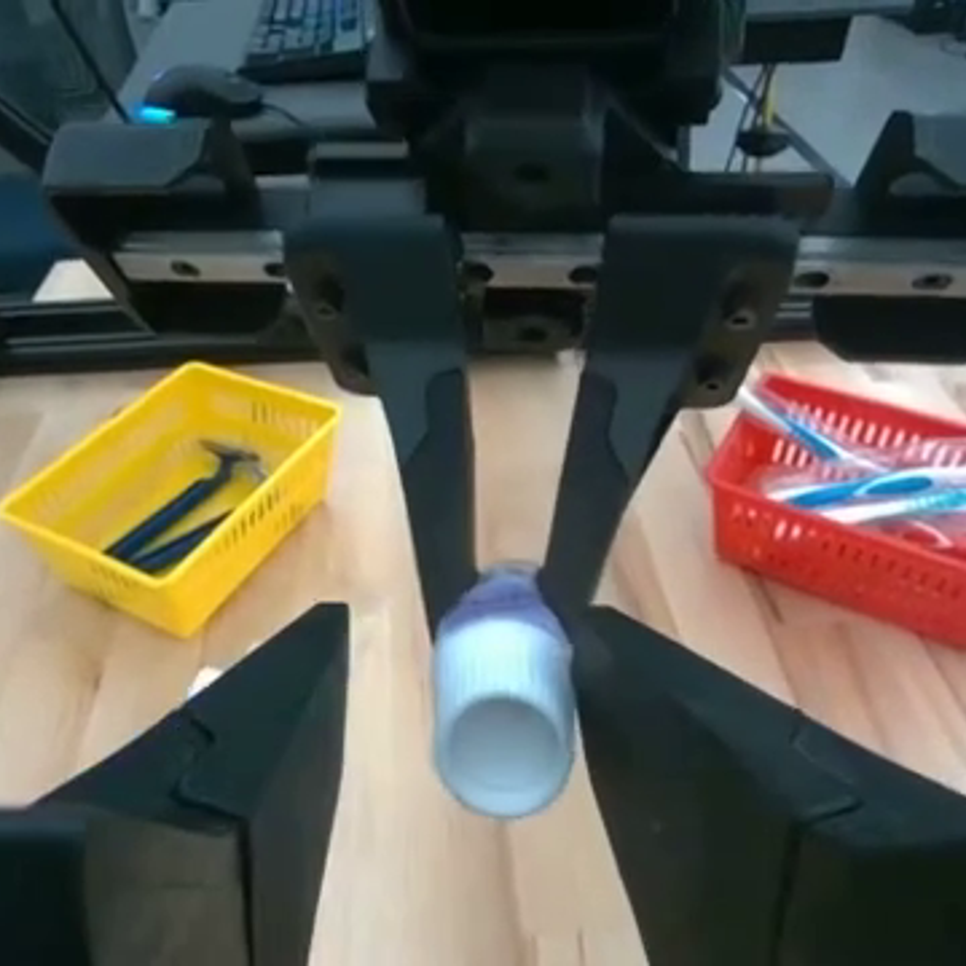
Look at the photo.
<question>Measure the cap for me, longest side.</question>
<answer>23 mm</answer>
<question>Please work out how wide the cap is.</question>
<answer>15 mm</answer>
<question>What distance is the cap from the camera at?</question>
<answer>99 mm</answer>
